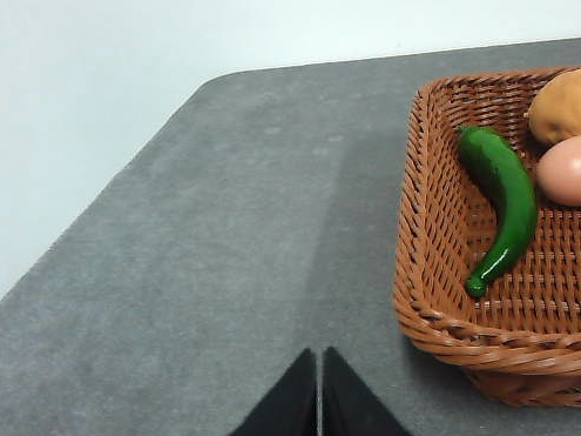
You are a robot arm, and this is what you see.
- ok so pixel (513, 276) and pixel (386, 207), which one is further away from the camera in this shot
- Comparing how far pixel (513, 276) and pixel (386, 207) are from the camera, the farther is pixel (386, 207).
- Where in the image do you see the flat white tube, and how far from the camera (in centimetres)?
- No flat white tube in view, so I can't say.
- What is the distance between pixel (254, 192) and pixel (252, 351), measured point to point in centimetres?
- The distance of pixel (254, 192) from pixel (252, 351) is about 18.1 cm.
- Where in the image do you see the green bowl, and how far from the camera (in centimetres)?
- I don't see a green bowl.
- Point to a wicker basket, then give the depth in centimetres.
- (440, 319), 20.0 cm
